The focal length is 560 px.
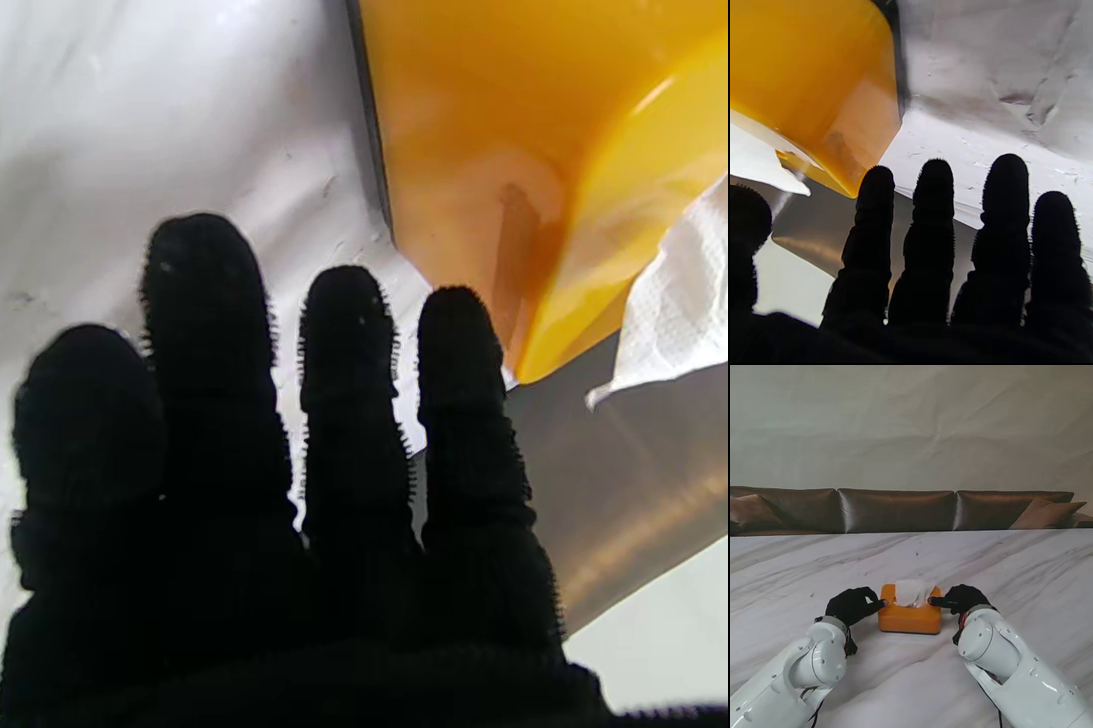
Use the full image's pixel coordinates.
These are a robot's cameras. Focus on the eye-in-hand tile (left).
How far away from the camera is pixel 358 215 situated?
0.18 meters

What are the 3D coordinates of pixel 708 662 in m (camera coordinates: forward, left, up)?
(0.391, -0.240, -0.209)

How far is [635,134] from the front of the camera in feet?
0.27

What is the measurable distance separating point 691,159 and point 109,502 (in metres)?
0.11

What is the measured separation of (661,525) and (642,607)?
6.3cm

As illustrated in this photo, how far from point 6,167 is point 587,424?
456 millimetres

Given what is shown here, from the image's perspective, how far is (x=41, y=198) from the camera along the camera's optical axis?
0.12 meters

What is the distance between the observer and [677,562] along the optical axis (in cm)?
41.7

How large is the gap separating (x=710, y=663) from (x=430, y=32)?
0.46 metres

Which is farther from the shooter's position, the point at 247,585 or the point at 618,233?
the point at 618,233

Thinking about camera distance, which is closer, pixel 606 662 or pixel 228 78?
pixel 228 78

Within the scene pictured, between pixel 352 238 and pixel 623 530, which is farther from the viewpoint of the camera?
pixel 623 530

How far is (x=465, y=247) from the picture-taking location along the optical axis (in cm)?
13.5

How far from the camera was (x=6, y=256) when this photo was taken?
126 mm

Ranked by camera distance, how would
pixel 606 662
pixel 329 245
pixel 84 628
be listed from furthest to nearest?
1. pixel 606 662
2. pixel 329 245
3. pixel 84 628

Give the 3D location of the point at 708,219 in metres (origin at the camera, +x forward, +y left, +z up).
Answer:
(0.132, -0.080, 0.034)

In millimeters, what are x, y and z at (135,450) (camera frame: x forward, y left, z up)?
(79, 33, -12)

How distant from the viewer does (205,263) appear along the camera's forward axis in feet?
0.31

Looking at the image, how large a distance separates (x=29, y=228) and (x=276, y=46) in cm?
6.8

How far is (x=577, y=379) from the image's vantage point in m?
0.49

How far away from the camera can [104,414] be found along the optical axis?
0.08 meters

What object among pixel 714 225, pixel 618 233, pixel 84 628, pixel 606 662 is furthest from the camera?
pixel 606 662

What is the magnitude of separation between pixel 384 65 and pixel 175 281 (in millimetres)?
65
